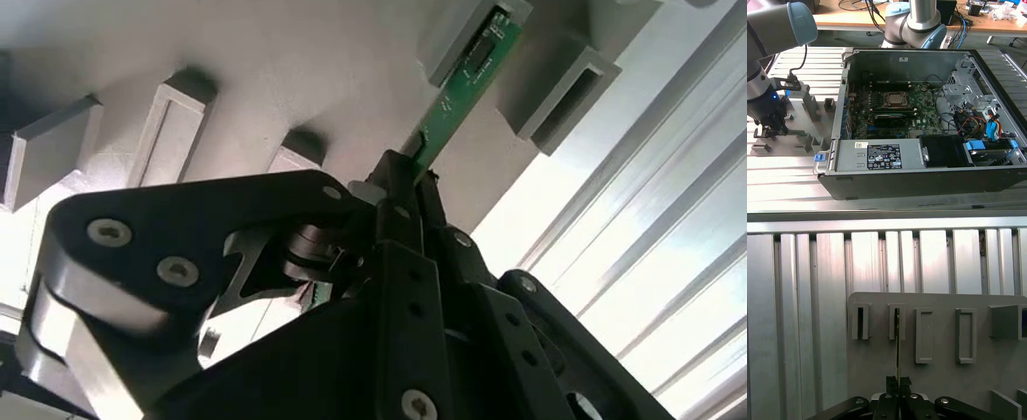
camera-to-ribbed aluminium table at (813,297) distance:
7.8 inches
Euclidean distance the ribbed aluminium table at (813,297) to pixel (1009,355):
9.2 inches
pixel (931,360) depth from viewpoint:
7.1 inches
